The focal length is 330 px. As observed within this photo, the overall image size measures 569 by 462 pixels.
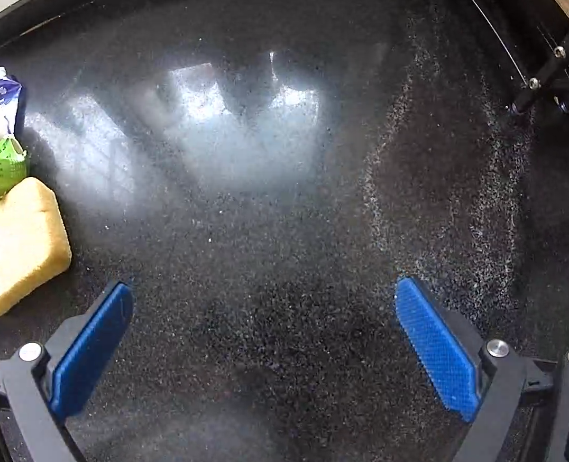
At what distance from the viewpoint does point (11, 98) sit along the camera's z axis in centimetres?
20.3

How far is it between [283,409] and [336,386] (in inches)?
1.15

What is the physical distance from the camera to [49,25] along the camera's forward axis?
24.2cm

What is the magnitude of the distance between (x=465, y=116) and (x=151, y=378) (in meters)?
0.26

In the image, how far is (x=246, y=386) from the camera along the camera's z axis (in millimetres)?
152

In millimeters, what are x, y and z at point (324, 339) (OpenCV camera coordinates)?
(21, 55, 158)

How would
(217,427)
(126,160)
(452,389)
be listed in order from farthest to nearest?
(126,160), (217,427), (452,389)

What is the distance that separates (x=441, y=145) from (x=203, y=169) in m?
0.15

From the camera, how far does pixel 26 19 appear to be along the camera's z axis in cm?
25.2

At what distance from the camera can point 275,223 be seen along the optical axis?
0.17 metres

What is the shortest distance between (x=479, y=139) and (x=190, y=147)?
0.19m

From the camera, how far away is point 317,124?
0.629 ft

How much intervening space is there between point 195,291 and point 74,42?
271mm

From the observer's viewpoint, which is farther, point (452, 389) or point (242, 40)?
point (242, 40)

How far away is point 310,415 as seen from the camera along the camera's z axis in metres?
0.15

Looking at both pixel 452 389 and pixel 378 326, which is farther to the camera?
pixel 378 326

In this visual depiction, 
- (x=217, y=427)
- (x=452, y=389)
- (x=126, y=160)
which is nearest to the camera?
(x=452, y=389)

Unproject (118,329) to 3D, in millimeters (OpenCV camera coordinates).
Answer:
(-55, 35, 95)

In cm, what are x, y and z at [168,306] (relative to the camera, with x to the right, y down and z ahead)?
(-6.1, 4.2, 16.4)

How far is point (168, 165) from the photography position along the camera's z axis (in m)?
0.19

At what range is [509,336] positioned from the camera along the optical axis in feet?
0.51

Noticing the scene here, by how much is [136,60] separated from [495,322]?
0.31 metres

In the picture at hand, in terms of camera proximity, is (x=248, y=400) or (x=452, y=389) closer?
(x=452, y=389)
